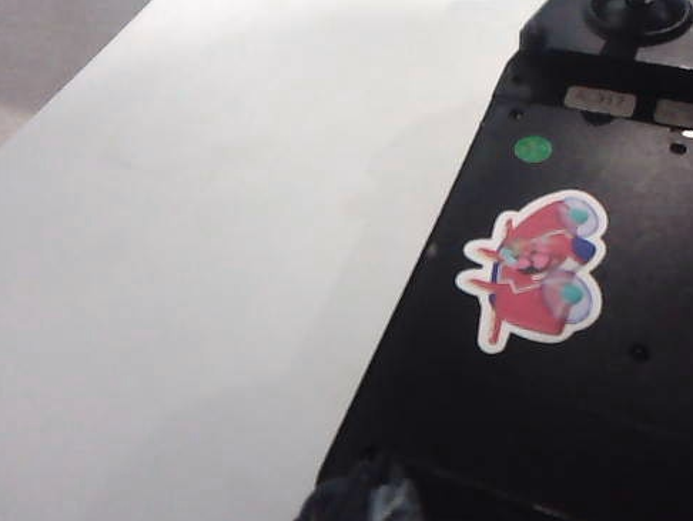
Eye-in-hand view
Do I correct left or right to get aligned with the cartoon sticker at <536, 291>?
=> right
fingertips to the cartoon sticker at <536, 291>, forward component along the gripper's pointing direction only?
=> about 5.9 centimetres
